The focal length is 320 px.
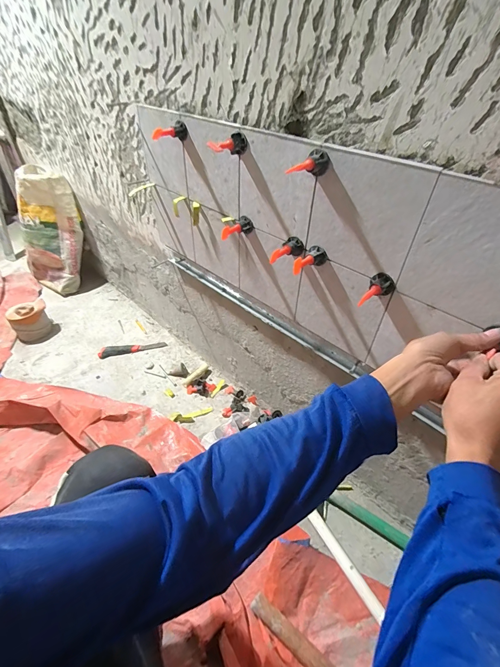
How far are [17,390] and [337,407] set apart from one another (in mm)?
1004

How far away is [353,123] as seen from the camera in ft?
1.270

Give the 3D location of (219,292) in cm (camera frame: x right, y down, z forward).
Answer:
(-7.4, -10.0, 77.1)

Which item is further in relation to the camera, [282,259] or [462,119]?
[282,259]

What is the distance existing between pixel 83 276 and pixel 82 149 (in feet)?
1.655

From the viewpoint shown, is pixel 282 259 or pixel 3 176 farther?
pixel 3 176

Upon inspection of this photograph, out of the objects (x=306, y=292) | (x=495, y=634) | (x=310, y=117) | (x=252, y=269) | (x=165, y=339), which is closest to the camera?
(x=495, y=634)

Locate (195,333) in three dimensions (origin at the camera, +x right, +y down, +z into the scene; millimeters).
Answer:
(-171, 1, 1000)

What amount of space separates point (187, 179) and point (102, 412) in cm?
62.6

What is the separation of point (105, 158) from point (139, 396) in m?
0.677

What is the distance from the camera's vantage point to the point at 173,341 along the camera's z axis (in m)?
1.112

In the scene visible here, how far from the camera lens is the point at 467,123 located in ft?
1.024

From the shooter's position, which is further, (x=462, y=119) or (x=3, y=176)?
(x=3, y=176)

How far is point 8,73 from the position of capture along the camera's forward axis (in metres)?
1.037

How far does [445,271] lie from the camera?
37.1cm

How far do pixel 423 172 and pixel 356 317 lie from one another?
0.702 feet

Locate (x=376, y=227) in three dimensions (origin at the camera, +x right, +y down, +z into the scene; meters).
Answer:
(0.163, -0.136, 0.405)

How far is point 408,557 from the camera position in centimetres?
26.2

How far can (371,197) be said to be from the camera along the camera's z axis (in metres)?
0.391

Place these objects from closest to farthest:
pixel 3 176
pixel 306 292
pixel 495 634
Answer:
pixel 495 634
pixel 306 292
pixel 3 176

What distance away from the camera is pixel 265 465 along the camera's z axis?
10.81 inches

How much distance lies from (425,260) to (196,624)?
26.58 inches

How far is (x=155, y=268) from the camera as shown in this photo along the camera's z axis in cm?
96.6
